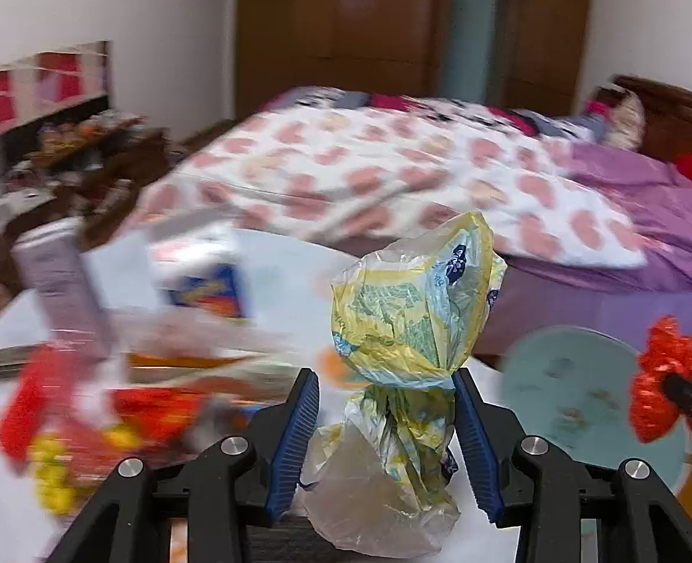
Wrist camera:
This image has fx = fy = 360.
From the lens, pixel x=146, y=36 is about two hundred nine centimetres away.
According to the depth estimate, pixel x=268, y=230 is eighty-three centimetres from the camera.
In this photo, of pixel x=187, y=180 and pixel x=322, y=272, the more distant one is pixel x=187, y=180.
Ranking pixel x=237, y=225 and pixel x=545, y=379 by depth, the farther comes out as pixel x=237, y=225.
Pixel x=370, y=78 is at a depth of two hundred ninety-one centimetres.
